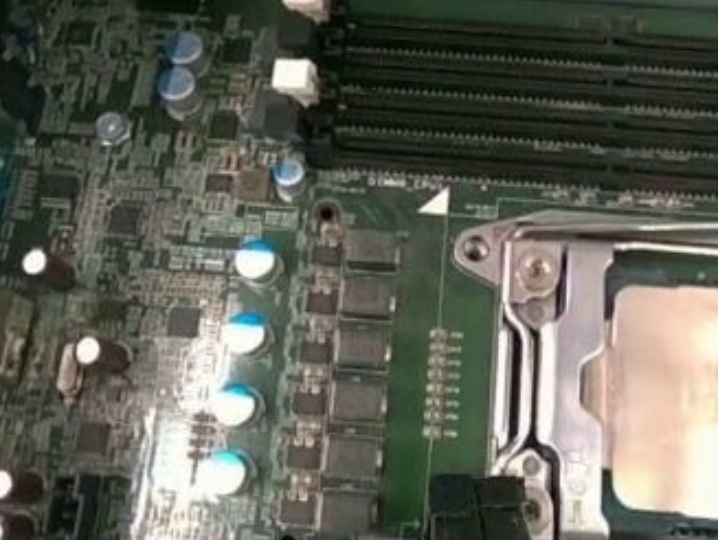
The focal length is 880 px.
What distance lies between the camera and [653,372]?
6.61 inches

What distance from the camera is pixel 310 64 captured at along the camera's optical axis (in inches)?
6.95

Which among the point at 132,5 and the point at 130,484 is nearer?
the point at 130,484

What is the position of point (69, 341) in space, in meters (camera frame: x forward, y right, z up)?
(0.183, -0.058, -0.014)

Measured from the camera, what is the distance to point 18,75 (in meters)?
0.186

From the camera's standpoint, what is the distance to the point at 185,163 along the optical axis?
0.630 ft

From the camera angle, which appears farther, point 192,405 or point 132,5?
point 132,5

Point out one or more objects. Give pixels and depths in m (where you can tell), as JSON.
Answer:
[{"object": "thin wire locking lever", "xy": [710, 225]}, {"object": "cpu", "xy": [714, 389], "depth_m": 0.166}]

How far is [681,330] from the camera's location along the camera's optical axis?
169 millimetres

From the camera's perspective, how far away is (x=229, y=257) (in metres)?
0.186

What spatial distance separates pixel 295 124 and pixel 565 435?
0.261ft

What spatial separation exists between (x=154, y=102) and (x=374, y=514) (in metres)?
0.100

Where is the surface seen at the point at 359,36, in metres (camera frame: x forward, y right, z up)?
(0.192, 0.000, 0.052)

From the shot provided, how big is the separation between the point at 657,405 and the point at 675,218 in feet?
0.134

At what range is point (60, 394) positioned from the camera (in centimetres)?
18.1

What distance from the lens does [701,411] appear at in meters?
0.165

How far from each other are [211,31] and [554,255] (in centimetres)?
9.4
